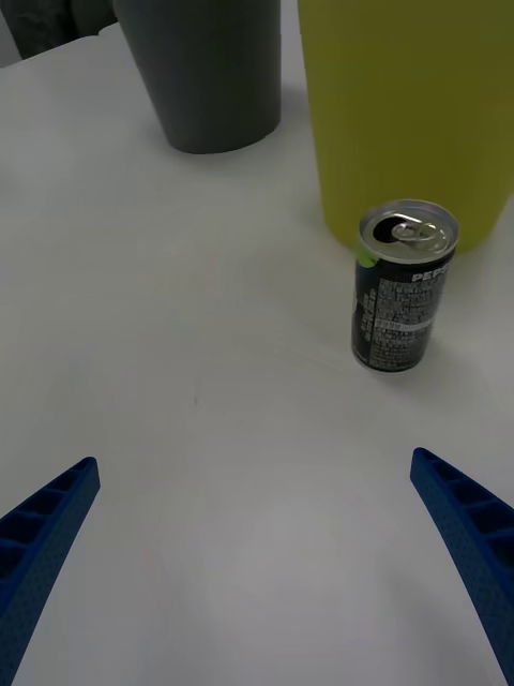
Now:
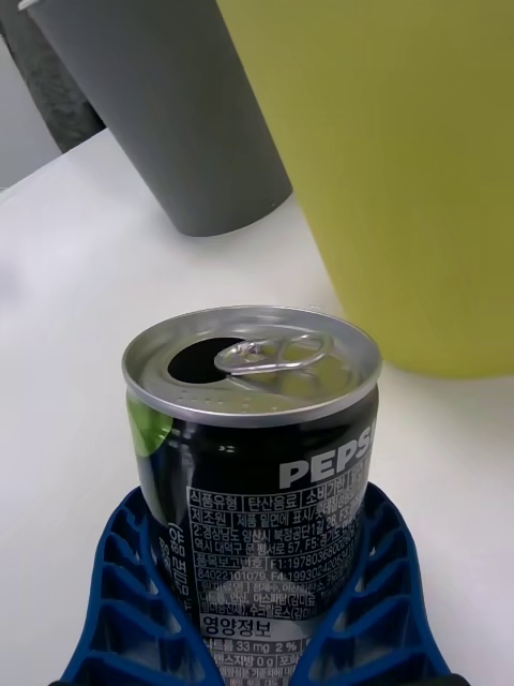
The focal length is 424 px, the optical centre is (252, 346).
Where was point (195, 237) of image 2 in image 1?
[190, 154]
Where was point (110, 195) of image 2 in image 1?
[98, 110]
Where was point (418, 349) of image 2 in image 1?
hidden
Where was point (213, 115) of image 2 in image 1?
[229, 42]
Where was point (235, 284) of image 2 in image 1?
[229, 192]
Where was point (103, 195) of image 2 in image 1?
[89, 109]
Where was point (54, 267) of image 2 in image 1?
[47, 165]
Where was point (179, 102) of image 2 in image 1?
[204, 24]
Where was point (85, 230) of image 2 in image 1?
[75, 138]
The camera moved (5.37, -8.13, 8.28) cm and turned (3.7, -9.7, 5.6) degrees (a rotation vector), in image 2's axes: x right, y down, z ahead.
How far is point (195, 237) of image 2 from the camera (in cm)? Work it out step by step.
Same point in image 1: (190, 154)
Lens distortion: small
Without the rotation = (190, 154) rotated by (-3.7, 9.7, -5.6) degrees = (246, 192)
Parallax in x = 246 - 195 = 51 px
Pixels from centre = 246 - 252 = -6 px
Depth = (focal length * move right - pixels from centre * move ahead) / parallax = (424 * 5.37 - (-6) * 8.28) / 51 = (2276.88 - (-49.68)) / 51 = 2326.56 / 51 = 45.6 cm
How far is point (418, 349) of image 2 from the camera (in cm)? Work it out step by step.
Same point in image 1: hidden, so can't triangulate
Depth by eye: about 23.8 cm
